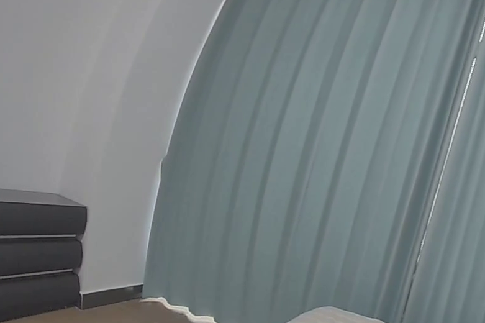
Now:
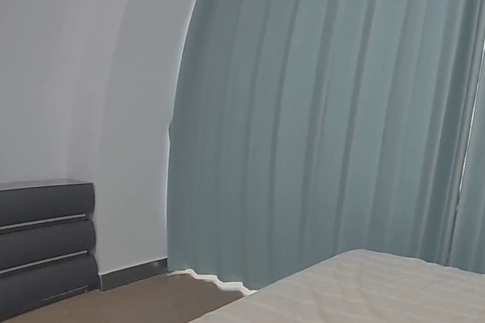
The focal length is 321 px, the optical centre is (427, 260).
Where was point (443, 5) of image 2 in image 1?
[421, 100]
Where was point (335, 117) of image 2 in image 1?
[317, 185]
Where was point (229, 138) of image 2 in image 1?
[218, 186]
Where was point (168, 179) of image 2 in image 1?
[154, 211]
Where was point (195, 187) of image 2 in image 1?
[179, 223]
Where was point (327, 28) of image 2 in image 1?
[320, 103]
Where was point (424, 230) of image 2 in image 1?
[383, 294]
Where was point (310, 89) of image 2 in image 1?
[298, 156]
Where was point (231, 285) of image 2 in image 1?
[202, 319]
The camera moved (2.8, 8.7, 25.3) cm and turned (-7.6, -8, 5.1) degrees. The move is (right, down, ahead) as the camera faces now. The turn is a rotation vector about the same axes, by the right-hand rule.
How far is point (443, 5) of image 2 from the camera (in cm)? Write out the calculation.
In image 1: (421, 100)
Lens distortion: too large to triangulate
Estimated depth ≈ 118.1 cm
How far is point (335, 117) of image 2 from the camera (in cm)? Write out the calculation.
In image 1: (317, 185)
Lens distortion: too large to triangulate
Estimated depth ≈ 135.6 cm
